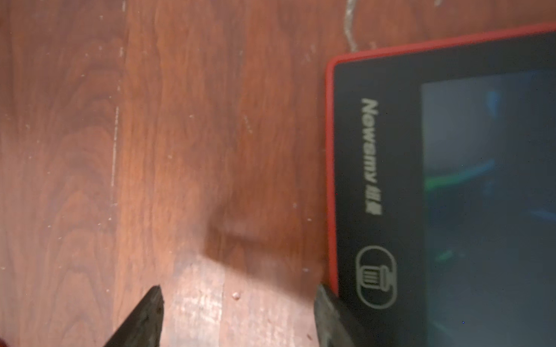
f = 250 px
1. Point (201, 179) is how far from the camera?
10.5 centimeters
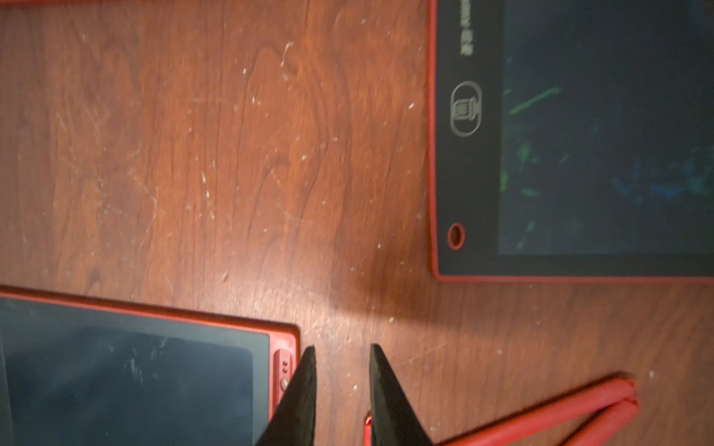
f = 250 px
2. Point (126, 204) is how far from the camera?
13.5 centimeters
